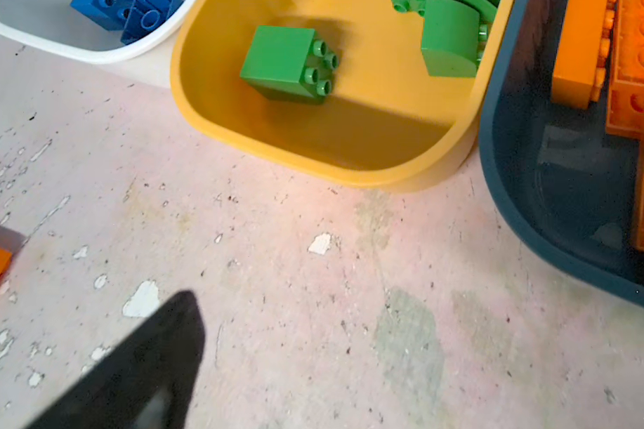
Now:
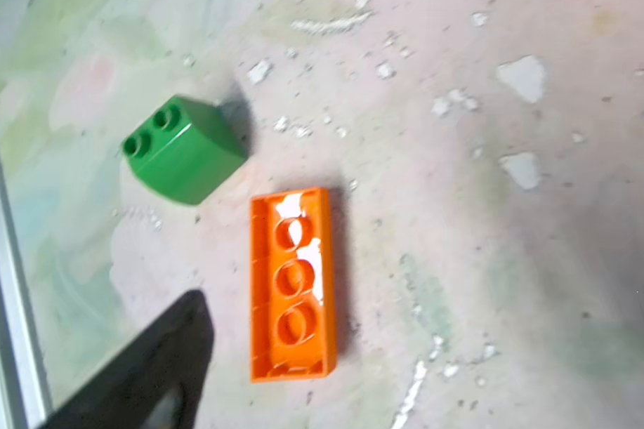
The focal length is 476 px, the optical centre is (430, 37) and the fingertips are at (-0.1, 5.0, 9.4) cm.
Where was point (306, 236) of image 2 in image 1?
out of view
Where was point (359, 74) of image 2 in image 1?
[13, 399]
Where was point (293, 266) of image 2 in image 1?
out of view
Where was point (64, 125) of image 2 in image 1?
out of view
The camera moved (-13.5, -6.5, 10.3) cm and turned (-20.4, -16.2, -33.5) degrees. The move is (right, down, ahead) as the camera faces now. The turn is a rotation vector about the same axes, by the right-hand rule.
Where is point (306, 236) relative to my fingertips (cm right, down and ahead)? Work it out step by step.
In image 1: out of view, so can't triangulate
Depth by eye: about 19.3 cm
Right of the camera: about -5.1 cm
Down from the camera: about 7.6 cm
Offset = (right, down, depth) - fingertips = (-5.1, 7.6, 19.3) - (-0.1, 5.0, 9.4) = (-5.0, 2.6, 9.9) cm
Between the fingers? no
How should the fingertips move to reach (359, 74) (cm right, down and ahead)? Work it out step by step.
In image 1: (13, 399)
Lens distortion: small
Without the rotation = (13, 399) rotated by (20.4, 16.2, 33.5) degrees = (179, -21)
Disparity in x = 179 - 359 = -180 px
Pixels from centre = 179 - 430 = -251 px
Depth = (focal length * move right - pixels from centre * move ahead) / disparity = (476 * (-13.5) - (-251) * 10.3) / (-180) = (-6426 - (-2585.3)) / (-180) = -3840.7 / (-180) = 21.3 cm
Right of the camera: about -3.2 cm
Down from the camera: about 1.5 cm
Offset = (right, down, depth) - fingertips = (-3.2, 1.5, 21.3) - (-0.1, 5.0, 9.4) = (-3.1, -3.5, 11.9) cm
Between the fingers? no
